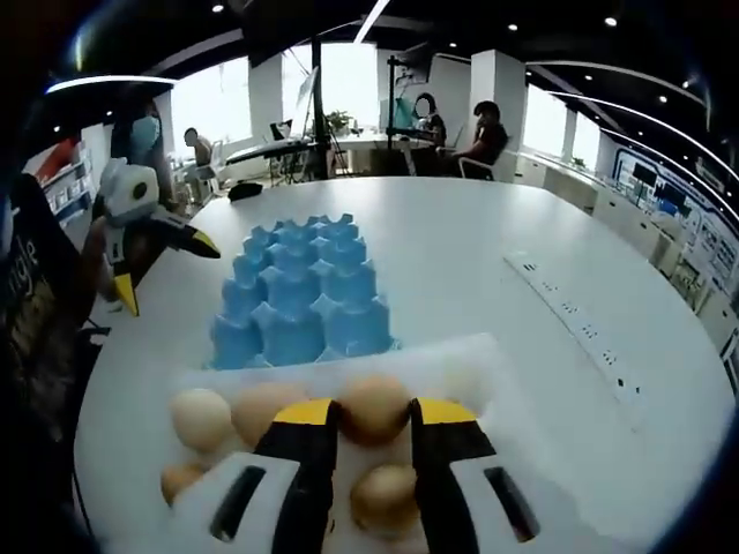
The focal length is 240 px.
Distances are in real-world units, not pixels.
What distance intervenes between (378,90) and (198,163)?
321.5 cm

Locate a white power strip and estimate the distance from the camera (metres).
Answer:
(581, 326), 0.201 metres

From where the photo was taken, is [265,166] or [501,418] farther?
[265,166]

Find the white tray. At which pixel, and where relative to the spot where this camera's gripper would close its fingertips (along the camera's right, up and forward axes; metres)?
[461, 360], offset (0.045, 0.008, 0.016)

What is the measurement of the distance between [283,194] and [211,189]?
382.2cm

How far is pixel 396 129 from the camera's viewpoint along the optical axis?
5.016 ft

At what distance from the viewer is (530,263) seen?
30.0cm

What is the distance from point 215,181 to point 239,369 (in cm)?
435.1

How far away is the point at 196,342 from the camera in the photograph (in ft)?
0.613

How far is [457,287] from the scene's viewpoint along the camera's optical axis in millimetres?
255

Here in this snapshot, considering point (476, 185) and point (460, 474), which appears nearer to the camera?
point (460, 474)

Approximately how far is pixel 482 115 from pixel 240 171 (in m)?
4.148

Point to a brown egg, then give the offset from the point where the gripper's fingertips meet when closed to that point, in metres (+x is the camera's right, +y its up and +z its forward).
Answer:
(371, 404), offset (-0.012, 0.000, -0.024)

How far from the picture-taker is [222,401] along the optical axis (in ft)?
0.353

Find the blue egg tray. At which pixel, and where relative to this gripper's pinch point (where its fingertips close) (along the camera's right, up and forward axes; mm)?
(301, 302), offset (-70, 41, 65)

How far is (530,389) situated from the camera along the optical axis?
0.505ft

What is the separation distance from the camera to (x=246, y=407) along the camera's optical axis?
0.094 meters

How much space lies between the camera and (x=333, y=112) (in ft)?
8.121

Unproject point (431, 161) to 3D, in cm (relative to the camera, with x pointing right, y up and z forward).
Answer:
(54.2, 117.2, 202.3)

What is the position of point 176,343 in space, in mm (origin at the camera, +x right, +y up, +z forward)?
(-201, -59, 183)

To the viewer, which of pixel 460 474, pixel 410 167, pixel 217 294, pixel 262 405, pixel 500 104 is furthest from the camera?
pixel 500 104
